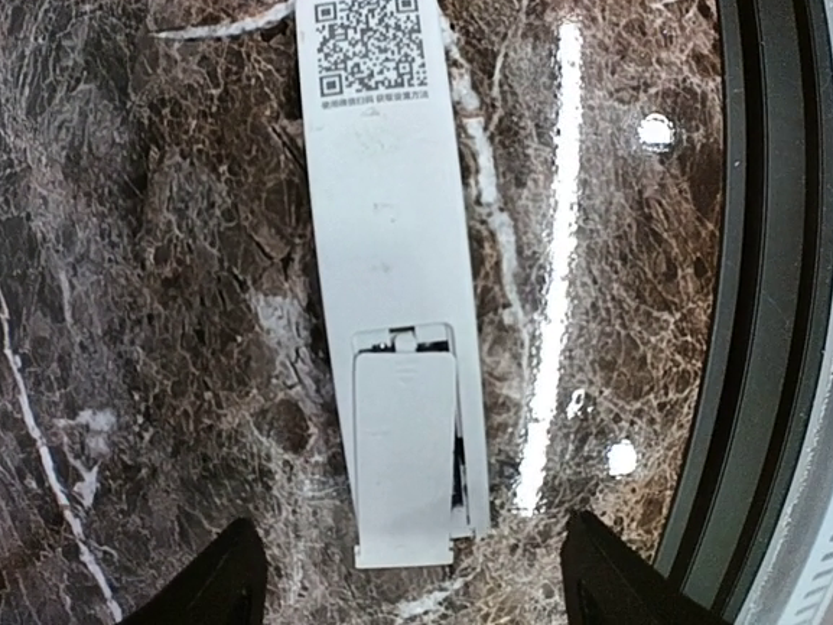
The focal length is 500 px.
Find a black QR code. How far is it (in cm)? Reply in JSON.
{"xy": [368, 44], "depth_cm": 10.8}
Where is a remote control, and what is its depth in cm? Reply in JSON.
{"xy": [387, 264], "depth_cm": 11.3}
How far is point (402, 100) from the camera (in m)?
0.109
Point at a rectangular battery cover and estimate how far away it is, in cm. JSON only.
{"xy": [404, 452], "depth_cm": 11.6}
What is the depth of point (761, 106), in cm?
12.9
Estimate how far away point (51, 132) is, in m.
0.130
